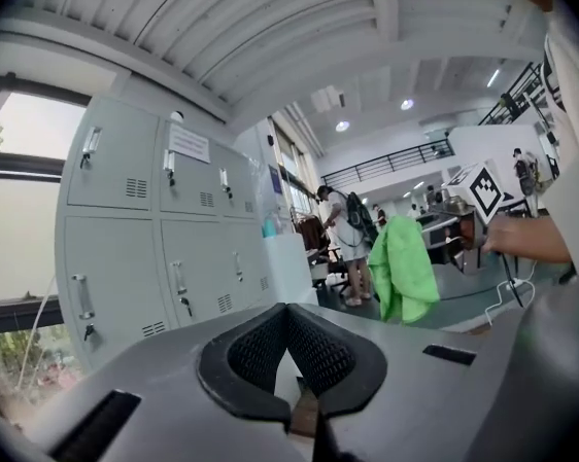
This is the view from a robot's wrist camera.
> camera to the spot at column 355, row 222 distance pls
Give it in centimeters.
164.1
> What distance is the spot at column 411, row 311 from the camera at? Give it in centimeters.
17.7
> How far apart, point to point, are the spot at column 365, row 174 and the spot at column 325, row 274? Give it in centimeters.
486.2
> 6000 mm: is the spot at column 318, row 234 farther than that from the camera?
no
